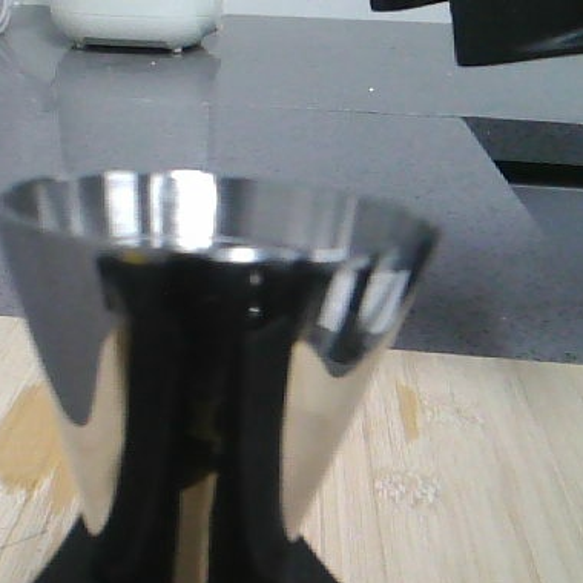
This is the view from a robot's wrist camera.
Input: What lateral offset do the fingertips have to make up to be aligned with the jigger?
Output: right by 0.002 m
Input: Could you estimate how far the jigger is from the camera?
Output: 0.058 m
